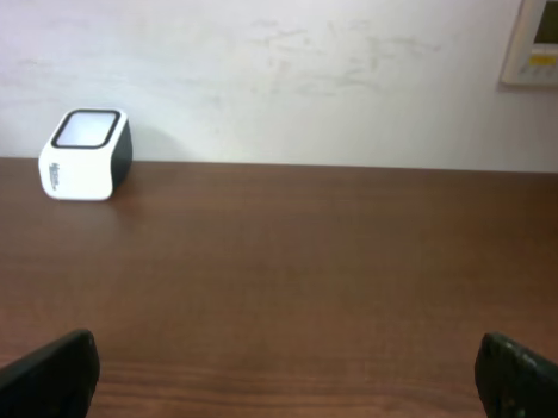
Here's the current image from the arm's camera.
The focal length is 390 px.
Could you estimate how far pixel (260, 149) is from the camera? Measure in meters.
~0.622 m

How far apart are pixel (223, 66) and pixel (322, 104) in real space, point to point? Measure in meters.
~0.156 m

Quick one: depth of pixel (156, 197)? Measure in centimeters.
~52.3 cm

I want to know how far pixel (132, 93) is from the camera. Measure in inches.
~22.8 in

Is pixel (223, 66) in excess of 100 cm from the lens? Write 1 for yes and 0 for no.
0

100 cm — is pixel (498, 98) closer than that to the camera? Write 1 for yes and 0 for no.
1

